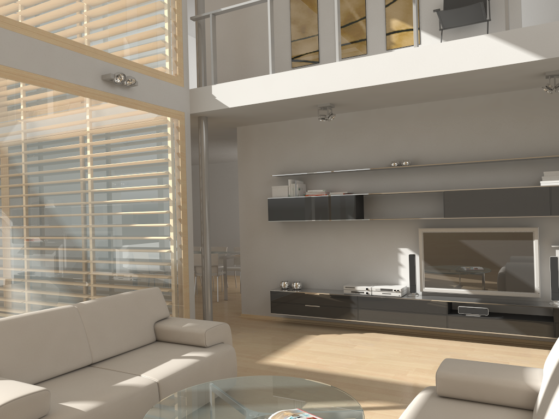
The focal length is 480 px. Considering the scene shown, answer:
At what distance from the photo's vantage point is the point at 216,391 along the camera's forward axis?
2.99m

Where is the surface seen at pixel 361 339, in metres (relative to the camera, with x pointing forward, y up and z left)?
(5.51, -1.48, -0.93)

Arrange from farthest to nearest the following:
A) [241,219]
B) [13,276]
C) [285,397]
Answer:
[241,219]
[13,276]
[285,397]

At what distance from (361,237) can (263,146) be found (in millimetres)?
1859

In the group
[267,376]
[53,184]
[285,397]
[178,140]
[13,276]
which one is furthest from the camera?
[178,140]

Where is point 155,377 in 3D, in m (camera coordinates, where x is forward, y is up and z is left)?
(3.15, -1.09, 0.81)

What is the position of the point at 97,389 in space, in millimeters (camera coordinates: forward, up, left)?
(2917, -1087, 1097)

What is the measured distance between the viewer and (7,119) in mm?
3888

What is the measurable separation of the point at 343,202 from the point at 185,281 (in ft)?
6.90

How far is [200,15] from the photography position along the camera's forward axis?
19.3ft

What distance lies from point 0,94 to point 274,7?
3939mm

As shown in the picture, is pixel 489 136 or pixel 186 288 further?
pixel 186 288

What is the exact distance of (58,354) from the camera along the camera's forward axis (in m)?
3.20

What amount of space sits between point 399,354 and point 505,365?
227cm

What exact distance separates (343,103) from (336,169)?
94cm

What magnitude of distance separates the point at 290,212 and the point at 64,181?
2.77 metres

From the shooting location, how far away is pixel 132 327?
12.4 ft

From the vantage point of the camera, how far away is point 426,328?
564cm

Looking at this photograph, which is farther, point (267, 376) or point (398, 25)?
point (398, 25)

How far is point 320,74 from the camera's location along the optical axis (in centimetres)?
507

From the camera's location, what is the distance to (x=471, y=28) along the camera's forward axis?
5.39 meters

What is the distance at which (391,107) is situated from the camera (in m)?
5.83

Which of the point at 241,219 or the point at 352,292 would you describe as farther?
the point at 241,219
